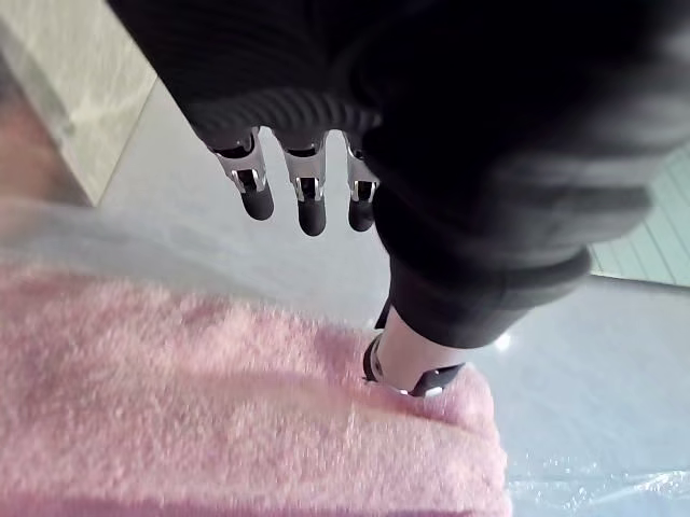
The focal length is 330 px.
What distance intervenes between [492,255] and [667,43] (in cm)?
4.0

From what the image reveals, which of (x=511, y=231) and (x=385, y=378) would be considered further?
(x=385, y=378)

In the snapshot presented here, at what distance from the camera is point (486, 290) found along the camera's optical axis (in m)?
0.074

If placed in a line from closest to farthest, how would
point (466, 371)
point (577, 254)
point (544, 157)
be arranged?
1. point (544, 157)
2. point (577, 254)
3. point (466, 371)

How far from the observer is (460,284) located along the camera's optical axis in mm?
75

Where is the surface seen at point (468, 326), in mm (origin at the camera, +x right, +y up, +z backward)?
(32, -16, -93)

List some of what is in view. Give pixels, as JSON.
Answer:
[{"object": "towel", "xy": [194, 399]}]

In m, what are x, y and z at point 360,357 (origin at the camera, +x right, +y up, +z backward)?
(0.003, -0.042, -0.158)

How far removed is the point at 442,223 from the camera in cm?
6.6

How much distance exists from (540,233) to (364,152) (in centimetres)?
3.9

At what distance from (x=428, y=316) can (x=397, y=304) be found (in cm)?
1.3

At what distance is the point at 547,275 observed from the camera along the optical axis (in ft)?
0.235

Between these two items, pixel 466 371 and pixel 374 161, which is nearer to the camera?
pixel 374 161

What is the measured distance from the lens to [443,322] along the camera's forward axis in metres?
0.094

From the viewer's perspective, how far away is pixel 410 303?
0.310 feet

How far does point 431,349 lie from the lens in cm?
11.4

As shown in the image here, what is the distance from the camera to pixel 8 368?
0.114 meters

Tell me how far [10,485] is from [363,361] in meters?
0.129
